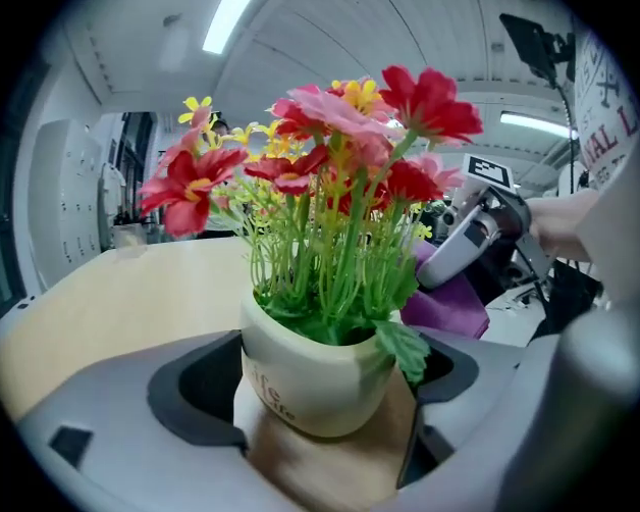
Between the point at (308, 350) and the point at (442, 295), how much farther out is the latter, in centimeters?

The gap is 3.6 cm.

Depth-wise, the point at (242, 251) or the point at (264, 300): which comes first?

The point at (264, 300) is closest.

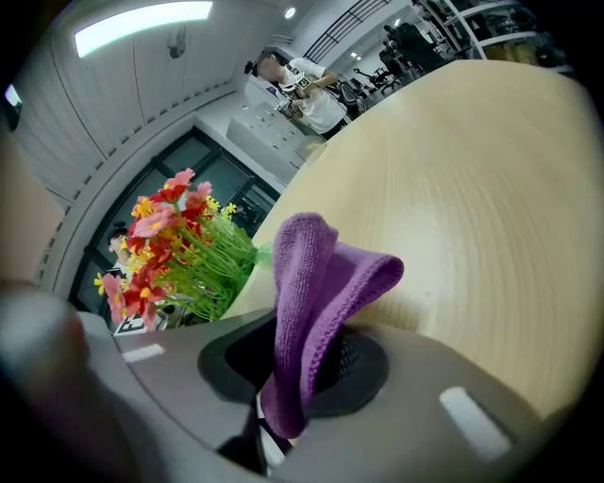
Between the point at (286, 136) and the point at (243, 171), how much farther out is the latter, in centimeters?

The gap is 39.9 cm.

